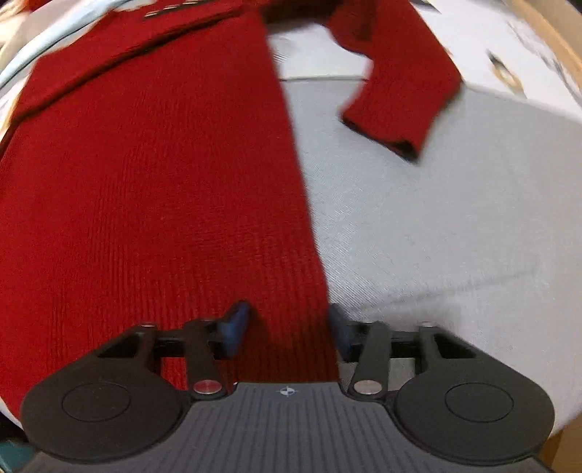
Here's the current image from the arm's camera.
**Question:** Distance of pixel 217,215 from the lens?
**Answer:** I'd say 16.7 cm.

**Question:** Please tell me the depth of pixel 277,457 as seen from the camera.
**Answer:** Pixel 277,457 sits about 3.7 cm away.

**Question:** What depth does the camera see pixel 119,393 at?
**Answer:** Approximately 4.8 cm.

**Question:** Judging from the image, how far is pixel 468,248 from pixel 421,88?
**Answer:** That's roughly 13.6 cm.

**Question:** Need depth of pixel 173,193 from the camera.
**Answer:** Close to 17.5 cm.

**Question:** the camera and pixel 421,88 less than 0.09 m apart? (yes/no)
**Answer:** no

